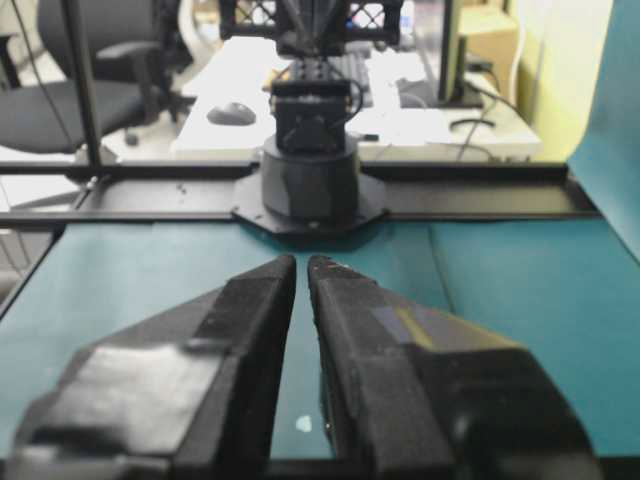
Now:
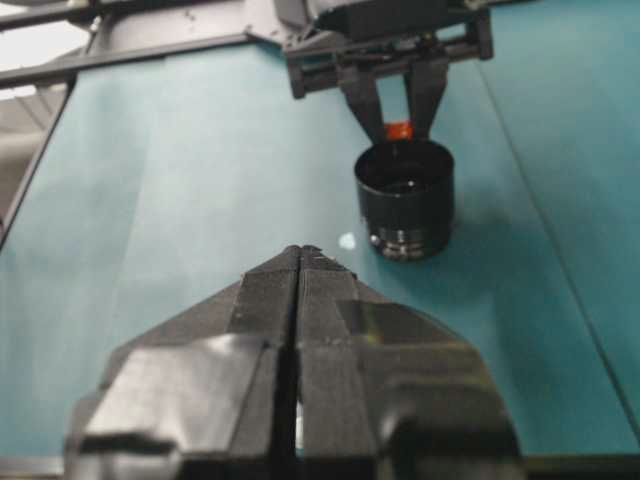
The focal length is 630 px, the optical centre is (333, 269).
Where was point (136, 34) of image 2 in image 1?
[129, 198]
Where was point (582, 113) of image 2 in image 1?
[531, 327]
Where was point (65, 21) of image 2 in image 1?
[62, 175]
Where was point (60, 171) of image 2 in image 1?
[32, 313]
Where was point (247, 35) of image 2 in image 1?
[233, 215]
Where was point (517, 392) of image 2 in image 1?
out of view
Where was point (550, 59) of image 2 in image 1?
[505, 275]
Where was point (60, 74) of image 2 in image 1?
[49, 223]
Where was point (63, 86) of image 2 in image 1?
[49, 234]
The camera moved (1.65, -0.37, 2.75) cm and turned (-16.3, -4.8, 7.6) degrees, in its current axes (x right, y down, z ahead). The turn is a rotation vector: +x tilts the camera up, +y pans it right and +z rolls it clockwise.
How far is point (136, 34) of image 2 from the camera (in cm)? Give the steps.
Match in image 1: (129, 198)
Lens distortion: small
Without the rotation = (129, 198) rotated by (16.3, 4.8, -7.6) degrees = (154, 36)
Parallax in x = 154 - 136 = 18 px
Pixels from centre = 154 - 333 = -179 px
Depth = (focal length * move right - pixels from centre * move ahead) / parallax = (630 * 1.65 - (-179) * 2.75) / 18 = (1039.5 - (-492.25)) / 18 = 1531.75 / 18 = 85.1 cm
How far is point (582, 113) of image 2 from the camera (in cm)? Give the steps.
Match in image 1: (531, 327)
Lens distortion: small
Without the rotation = (531, 327) rotated by (16.3, 4.8, -7.6) degrees = (590, 113)
Parallax in x = 590 - 582 = 8 px, too small to triangulate
Depth ~ 58.0 cm
